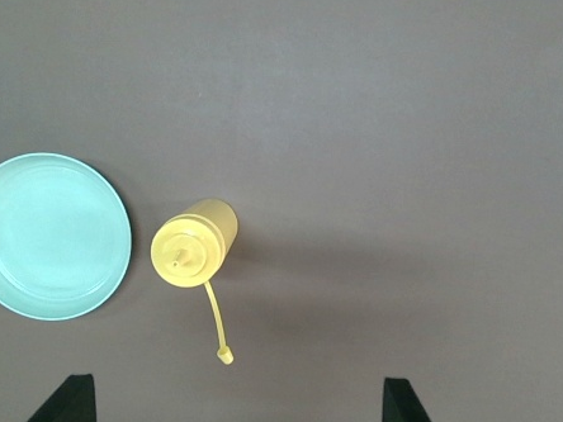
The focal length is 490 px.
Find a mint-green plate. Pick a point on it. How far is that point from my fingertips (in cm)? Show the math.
Where the fingertips would meet: pixel (243, 389), depth ≈ 16.4 cm
Mint-green plate: pixel (46, 222), depth ≈ 58.4 cm
Forward = object depth - fingertip depth = 58.4 - 16.4 = 42.0 cm
Right of the fingertips ≈ -26.4 cm
Down from the fingertips ≈ -4.7 cm
Total distance = √(forward² + right² + down²) = √(42.0² + (-26.4)² + (-4.7)²) = 49.8 cm
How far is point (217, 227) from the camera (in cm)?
45.5
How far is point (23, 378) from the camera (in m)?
0.615
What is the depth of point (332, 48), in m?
0.565
